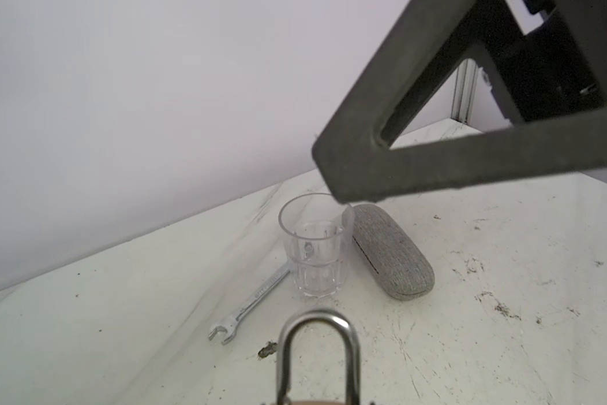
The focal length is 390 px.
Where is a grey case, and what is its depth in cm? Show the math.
Pixel: (397, 262)
Opposite edges: (370, 265), (408, 236)
Size in the image = sqrt((408 - 370)^2 + (265 - 236)^2) = 48 px
Physical size ≈ 5.9 cm
Depth = focal length * physical size / size in the image = 390 * 5.9 / 48 = 47.9 cm
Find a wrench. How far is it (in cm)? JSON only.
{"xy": [228, 326], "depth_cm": 42.1}
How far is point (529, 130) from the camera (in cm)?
7.4
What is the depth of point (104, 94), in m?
0.48
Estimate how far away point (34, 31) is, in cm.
42.2
